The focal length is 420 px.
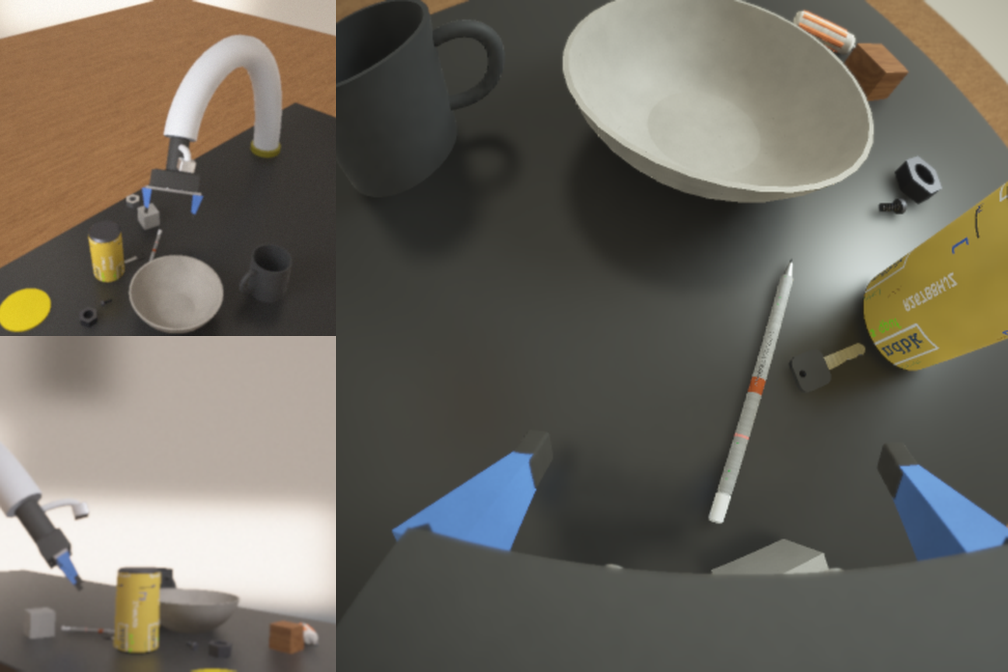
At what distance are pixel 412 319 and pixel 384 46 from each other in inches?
6.58

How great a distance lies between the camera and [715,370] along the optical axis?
203 mm

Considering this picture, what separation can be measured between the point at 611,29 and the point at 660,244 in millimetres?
143

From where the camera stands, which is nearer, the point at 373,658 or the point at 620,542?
the point at 373,658

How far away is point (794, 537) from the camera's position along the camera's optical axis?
0.18 meters

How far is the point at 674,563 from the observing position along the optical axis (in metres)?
0.17

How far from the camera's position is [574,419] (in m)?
0.18

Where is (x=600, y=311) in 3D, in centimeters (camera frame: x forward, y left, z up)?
(20.1, 3.5, 1.2)

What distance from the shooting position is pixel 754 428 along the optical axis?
0.20 metres

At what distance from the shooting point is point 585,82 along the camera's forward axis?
198 mm

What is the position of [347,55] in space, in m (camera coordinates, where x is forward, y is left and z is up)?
(0.150, 0.193, 0.159)

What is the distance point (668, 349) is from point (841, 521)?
12.9 centimetres

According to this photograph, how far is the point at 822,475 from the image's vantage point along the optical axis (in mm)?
197

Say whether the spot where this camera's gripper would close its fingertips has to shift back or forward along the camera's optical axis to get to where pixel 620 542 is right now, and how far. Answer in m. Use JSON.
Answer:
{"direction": "forward", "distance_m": 0.053}

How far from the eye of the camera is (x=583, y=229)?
8.36 inches

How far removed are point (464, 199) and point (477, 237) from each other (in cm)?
2.8

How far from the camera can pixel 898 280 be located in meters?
0.19

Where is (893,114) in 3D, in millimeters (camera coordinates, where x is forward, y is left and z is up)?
(302, -197, 204)

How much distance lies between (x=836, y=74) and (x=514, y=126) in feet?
0.69

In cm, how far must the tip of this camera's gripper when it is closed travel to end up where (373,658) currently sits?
10.2

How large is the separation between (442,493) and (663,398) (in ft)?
0.38
